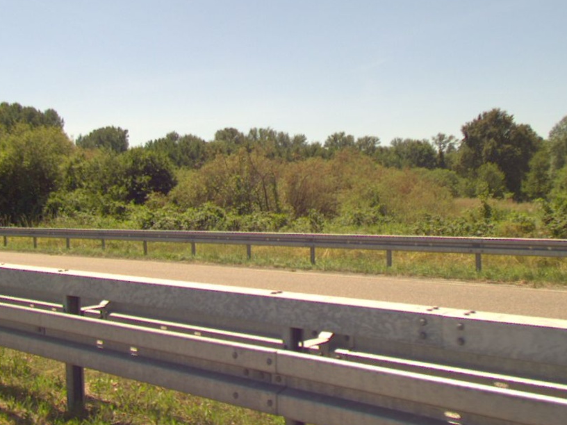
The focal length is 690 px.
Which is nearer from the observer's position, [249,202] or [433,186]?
[249,202]

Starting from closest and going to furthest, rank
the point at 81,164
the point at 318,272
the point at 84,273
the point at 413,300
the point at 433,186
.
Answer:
the point at 413,300 < the point at 318,272 < the point at 84,273 < the point at 81,164 < the point at 433,186

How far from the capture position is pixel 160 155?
130 ft

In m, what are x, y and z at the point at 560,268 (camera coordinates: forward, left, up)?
(14.43, -5.61, -1.11)

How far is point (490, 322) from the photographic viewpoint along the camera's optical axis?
8.96 meters

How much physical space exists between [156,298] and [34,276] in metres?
6.09

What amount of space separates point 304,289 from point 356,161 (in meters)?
33.2

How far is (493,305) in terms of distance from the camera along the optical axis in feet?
33.8

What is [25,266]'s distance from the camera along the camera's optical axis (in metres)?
19.8

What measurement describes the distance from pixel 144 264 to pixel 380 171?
2613 cm

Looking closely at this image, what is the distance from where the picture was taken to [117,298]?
11.8m

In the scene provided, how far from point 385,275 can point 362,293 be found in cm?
237

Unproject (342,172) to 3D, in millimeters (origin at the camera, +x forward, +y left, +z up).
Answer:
(43961, -3686, 2477)

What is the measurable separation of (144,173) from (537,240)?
28.2 m

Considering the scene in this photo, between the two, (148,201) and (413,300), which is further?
(148,201)

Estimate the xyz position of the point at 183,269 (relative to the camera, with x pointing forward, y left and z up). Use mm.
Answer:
(17603, 2569, -1401)

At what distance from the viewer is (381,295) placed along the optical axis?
459 inches

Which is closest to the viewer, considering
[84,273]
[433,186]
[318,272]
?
[318,272]

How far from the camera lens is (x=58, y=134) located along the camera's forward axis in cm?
4711

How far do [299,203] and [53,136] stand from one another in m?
22.2

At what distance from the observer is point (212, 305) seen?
10725 mm

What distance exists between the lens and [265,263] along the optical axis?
1744 centimetres

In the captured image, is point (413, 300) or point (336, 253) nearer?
point (413, 300)
